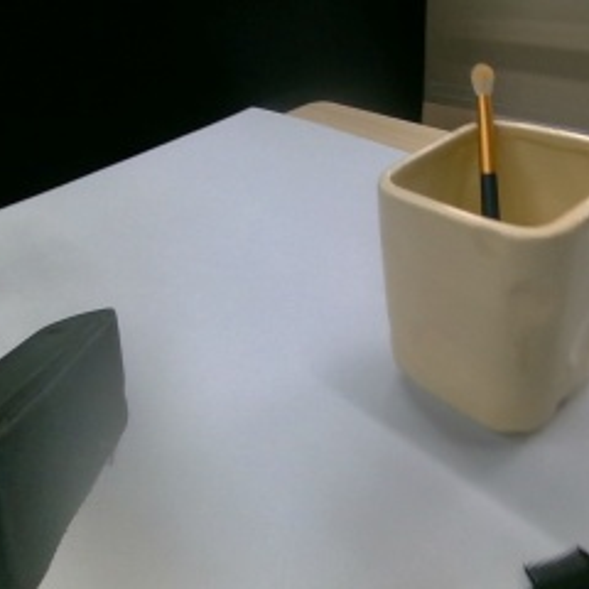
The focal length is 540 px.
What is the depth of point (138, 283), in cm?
38.4
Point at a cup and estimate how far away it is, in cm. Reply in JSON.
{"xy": [509, 288], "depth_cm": 18.5}
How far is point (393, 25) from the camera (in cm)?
125.7
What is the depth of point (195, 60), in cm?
96.1
